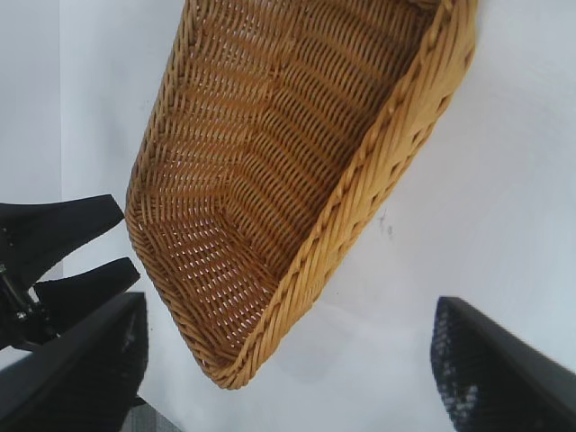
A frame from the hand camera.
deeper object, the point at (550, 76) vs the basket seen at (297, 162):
basket seen at (297, 162)
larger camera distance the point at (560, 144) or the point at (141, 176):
point at (141, 176)
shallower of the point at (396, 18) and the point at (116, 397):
point at (116, 397)
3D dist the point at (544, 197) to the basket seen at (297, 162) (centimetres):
16.8
